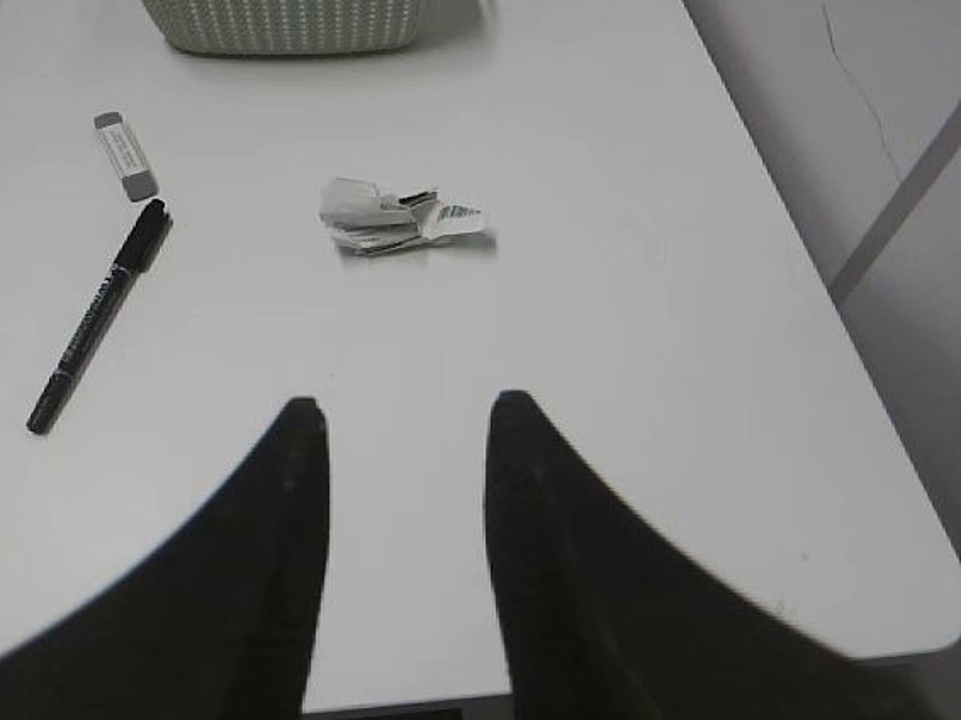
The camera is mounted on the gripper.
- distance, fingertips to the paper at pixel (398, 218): 12 inches.
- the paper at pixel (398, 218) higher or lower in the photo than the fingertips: Higher.
